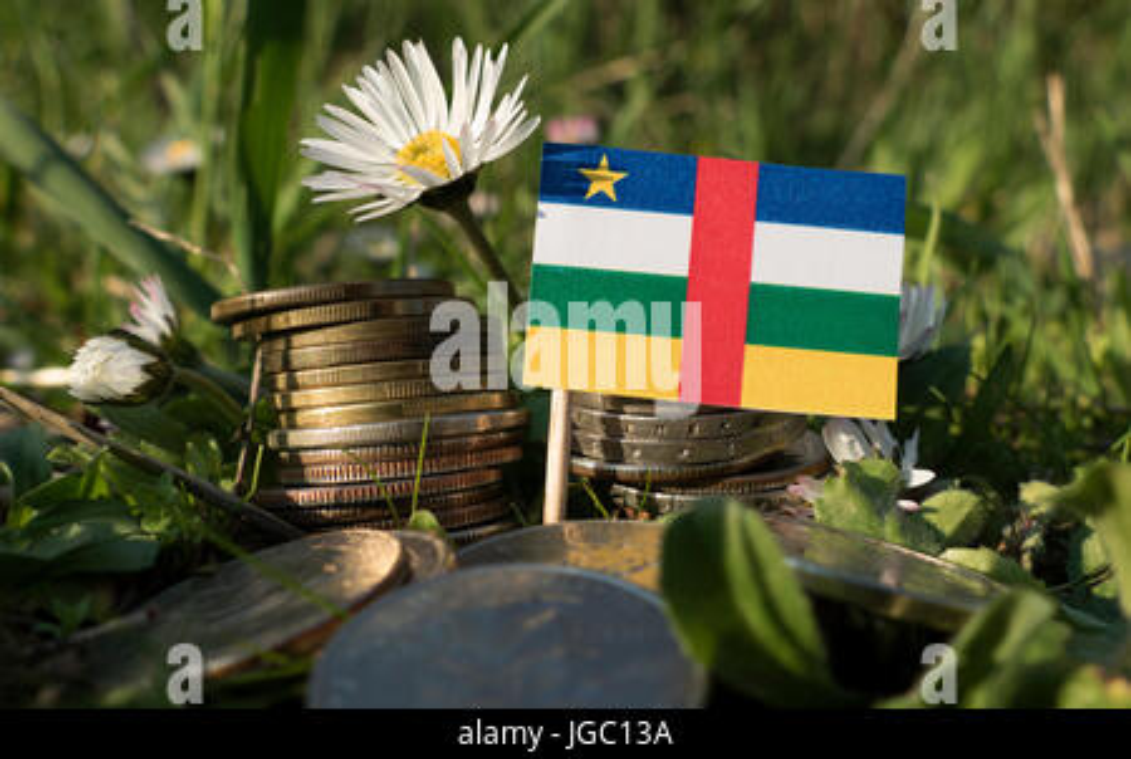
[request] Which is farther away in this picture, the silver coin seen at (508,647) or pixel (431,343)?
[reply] When the silver coin seen at (508,647) and pixel (431,343) are compared by camera distance, the farther is pixel (431,343).
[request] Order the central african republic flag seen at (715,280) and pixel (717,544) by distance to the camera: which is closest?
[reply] Comparing how far the central african republic flag seen at (715,280) and pixel (717,544) are from the camera, the nearer is pixel (717,544).
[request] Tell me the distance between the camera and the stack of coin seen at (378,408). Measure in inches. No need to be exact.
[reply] Along the camera's viewing axis, the stack of coin seen at (378,408) is 5 in out.
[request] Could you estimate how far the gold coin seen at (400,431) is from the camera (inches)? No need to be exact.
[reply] From where the picture was taken, the gold coin seen at (400,431) is about 5 in away.
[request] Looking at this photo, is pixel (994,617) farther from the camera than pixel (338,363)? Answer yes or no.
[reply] no
